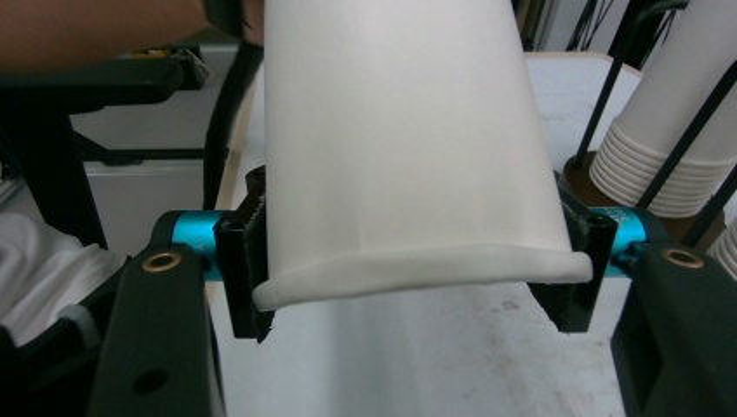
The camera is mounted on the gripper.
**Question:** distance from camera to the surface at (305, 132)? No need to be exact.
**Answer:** Close to 0.07 metres.

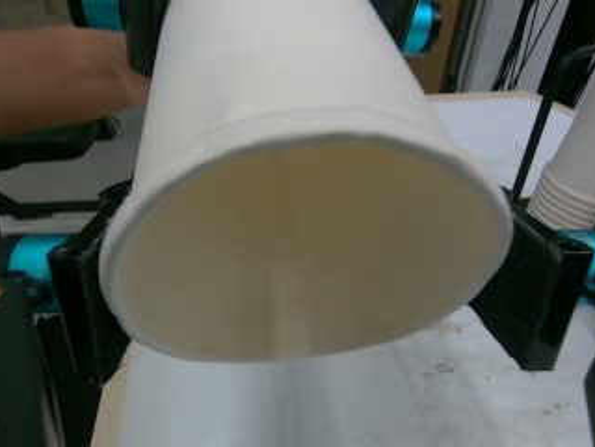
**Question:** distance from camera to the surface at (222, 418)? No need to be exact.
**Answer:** Close to 0.19 metres.

